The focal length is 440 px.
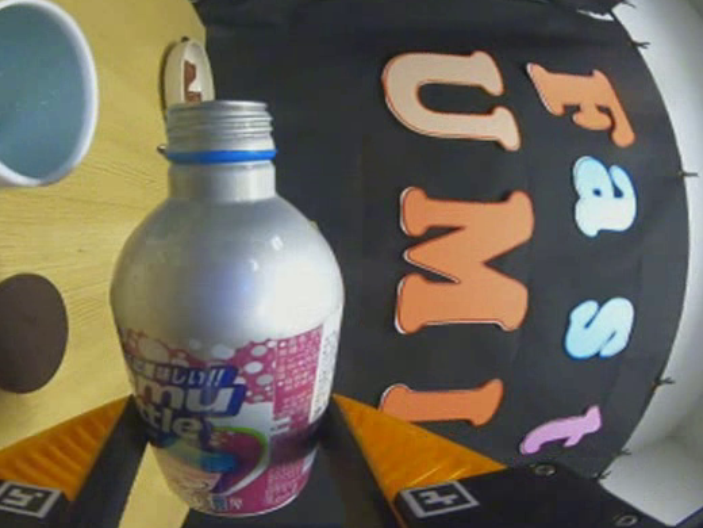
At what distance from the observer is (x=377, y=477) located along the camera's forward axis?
103 millimetres

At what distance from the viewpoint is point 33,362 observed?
0.838 ft

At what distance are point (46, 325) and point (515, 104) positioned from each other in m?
0.895

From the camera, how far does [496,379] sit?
819 mm

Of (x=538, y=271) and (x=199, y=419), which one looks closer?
(x=199, y=419)

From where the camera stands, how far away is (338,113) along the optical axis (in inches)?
30.80

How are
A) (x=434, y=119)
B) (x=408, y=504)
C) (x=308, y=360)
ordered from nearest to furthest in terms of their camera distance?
(x=408, y=504)
(x=308, y=360)
(x=434, y=119)

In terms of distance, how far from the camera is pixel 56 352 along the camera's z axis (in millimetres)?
289

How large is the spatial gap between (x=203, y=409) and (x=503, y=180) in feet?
2.655

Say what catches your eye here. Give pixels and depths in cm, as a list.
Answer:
- bottle (227,325): 10.1 cm
- dark round disc (20,332): 24.1 cm

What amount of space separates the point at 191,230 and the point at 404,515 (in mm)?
94

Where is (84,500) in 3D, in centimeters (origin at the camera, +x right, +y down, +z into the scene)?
(-5.6, 6.6, 7.3)

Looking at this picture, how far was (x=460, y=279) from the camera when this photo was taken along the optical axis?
31.68 inches

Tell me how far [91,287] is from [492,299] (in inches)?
27.16

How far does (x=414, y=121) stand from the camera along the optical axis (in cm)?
79.0

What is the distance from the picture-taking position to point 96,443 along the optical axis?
10.0 centimetres

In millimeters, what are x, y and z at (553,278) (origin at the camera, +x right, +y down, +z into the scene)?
(425, 39, 828)

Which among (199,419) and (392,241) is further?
(392,241)
